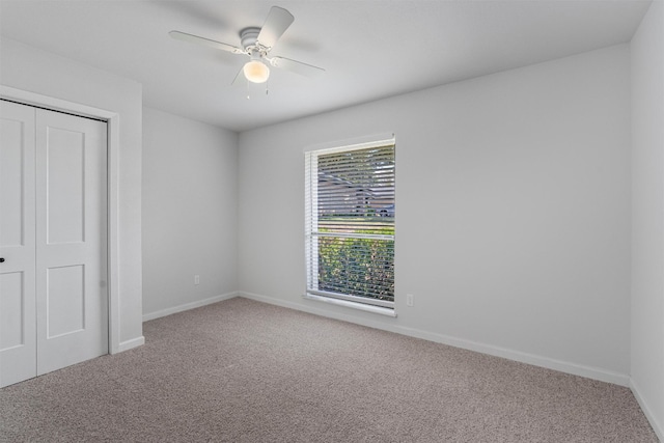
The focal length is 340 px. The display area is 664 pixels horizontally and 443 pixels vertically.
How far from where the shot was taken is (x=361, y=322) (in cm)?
393

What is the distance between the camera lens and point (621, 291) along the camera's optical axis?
2516 mm

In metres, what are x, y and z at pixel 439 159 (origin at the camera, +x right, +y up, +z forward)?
(1.06, 0.62, 3.36)

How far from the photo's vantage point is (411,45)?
2535 mm

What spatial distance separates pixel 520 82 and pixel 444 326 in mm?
2329

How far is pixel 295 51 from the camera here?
266cm

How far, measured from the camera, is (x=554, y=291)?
2770mm

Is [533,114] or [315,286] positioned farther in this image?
[315,286]

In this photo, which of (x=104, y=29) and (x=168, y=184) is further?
(x=168, y=184)

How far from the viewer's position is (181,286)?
175 inches

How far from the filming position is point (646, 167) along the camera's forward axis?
7.07 feet

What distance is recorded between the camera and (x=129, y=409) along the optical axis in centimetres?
220

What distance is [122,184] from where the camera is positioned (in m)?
3.15

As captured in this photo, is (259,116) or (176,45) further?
(259,116)

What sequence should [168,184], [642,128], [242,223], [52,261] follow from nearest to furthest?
[642,128] → [52,261] → [168,184] → [242,223]

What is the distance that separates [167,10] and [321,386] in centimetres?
275

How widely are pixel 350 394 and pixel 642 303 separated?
80.4 inches

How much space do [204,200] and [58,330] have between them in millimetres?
2321

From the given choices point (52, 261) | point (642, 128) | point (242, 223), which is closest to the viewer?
point (642, 128)

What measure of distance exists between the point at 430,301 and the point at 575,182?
164 cm

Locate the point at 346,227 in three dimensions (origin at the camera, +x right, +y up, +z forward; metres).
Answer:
(0.17, -0.08, 4.14)

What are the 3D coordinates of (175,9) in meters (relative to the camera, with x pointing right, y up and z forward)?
(-0.98, 1.33, 2.12)

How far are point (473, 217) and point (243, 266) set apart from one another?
11.2 ft
